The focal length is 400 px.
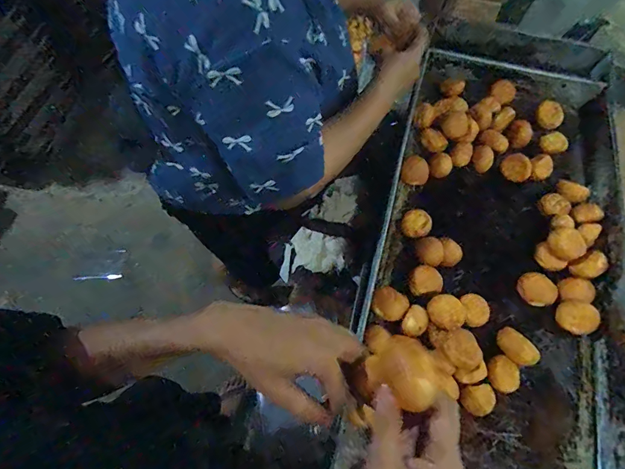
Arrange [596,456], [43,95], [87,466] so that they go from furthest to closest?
[43,95] > [596,456] > [87,466]

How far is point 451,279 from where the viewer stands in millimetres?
647

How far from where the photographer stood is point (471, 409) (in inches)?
21.06

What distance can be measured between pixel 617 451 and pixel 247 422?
0.487m

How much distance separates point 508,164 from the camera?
0.720 meters

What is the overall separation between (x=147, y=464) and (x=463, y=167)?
664 mm

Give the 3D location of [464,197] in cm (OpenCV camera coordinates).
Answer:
(28.2, -6.9, 73.9)

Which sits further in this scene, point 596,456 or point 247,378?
point 596,456

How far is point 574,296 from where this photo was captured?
60.3 cm

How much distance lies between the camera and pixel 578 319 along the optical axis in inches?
23.28

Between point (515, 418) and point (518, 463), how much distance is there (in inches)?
2.18

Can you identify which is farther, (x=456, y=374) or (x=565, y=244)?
(x=565, y=244)

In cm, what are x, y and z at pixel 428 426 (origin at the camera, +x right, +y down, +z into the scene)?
(9.5, 15.7, 32.5)

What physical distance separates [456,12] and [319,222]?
5.559 ft

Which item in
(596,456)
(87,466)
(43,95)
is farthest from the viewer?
(43,95)

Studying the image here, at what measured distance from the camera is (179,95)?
493mm

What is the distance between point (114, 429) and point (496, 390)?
48.2 cm

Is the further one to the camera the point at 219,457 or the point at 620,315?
the point at 620,315

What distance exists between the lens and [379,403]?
34.1 centimetres

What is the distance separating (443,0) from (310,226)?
1.740 m

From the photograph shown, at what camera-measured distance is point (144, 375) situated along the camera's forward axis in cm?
33.8

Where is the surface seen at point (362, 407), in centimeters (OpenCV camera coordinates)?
(4.3, 15.0, 34.4)

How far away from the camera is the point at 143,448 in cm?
32.9
